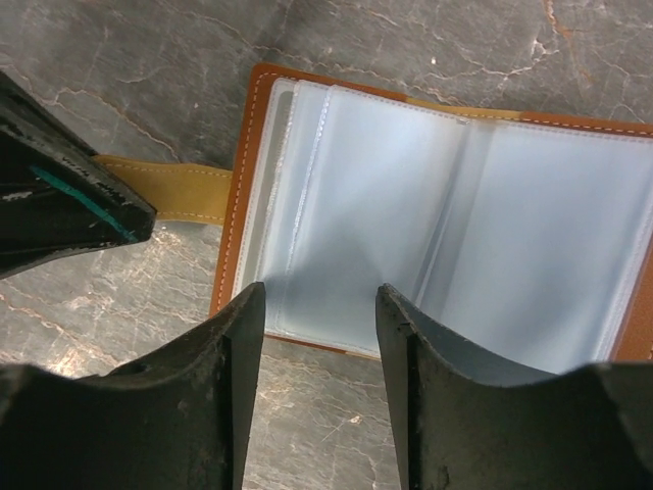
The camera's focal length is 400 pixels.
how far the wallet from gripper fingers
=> Roughly 7.3 centimeters
